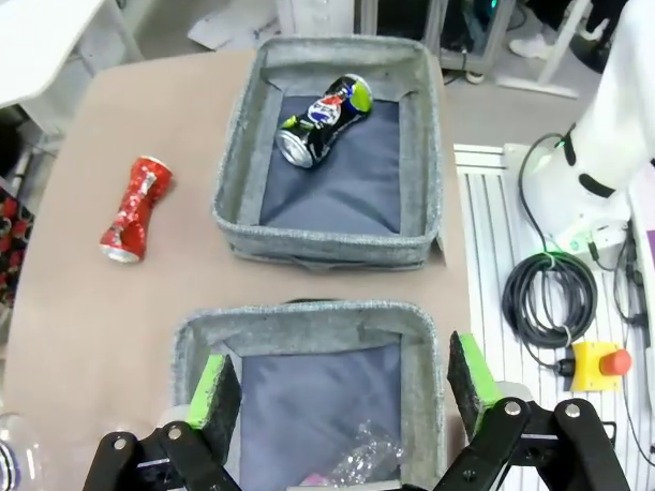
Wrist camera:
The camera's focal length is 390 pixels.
Report the depth value at the basket @ <325, 244>. In cm, please. Just the number.
35.9
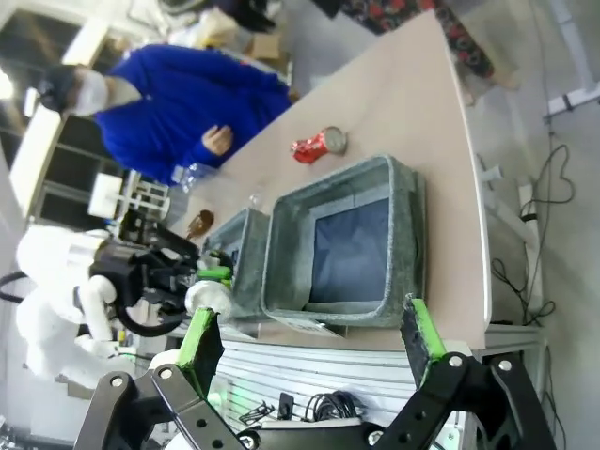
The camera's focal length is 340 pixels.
Report the depth value at point <64, 396>. In cm, please. Just the number.
412.0
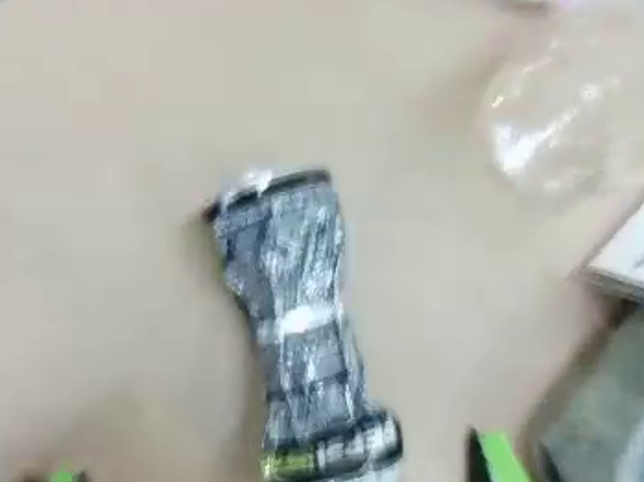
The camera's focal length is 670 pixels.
Report the depth value at the black can @ <307, 362>. In cm, please. Just the number.
25.0
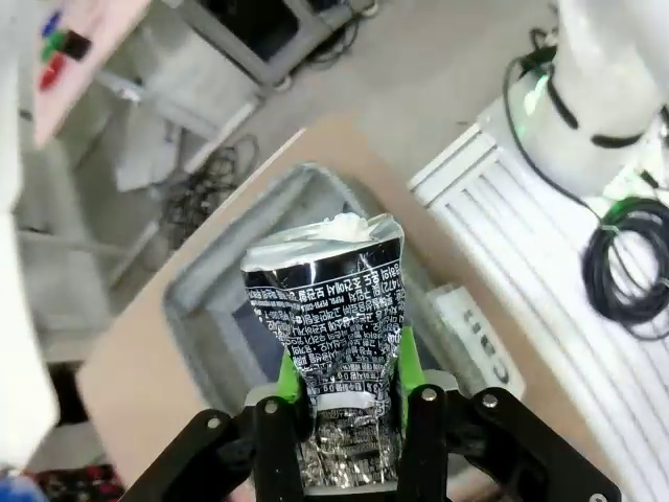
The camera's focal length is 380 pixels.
Report the depth value at the basket @ <210, 274>. In cm, please. Just the number.
37.1
